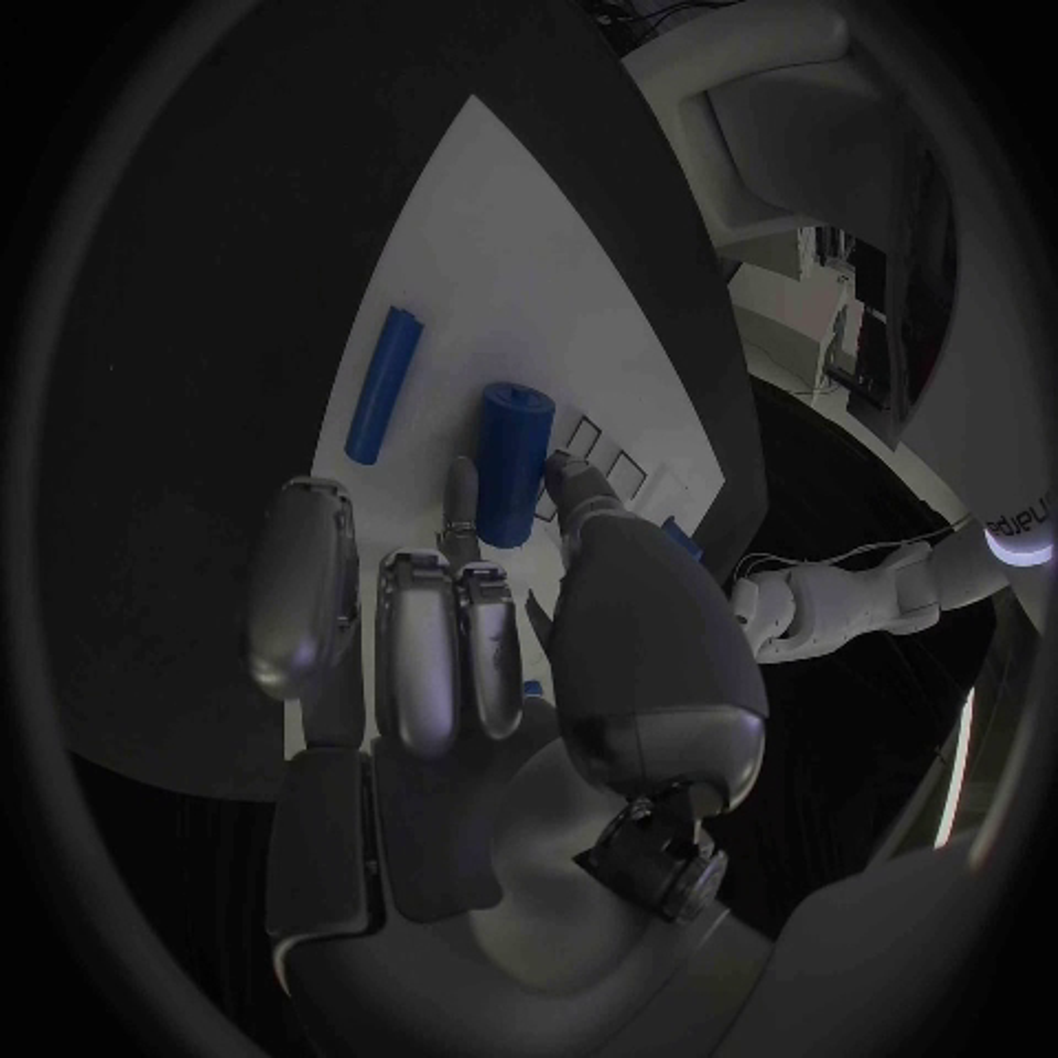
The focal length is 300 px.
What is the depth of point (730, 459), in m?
0.311
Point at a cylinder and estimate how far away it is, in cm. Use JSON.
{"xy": [516, 419], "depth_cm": 11.5}
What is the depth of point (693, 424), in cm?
23.3
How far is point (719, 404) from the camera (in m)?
0.243
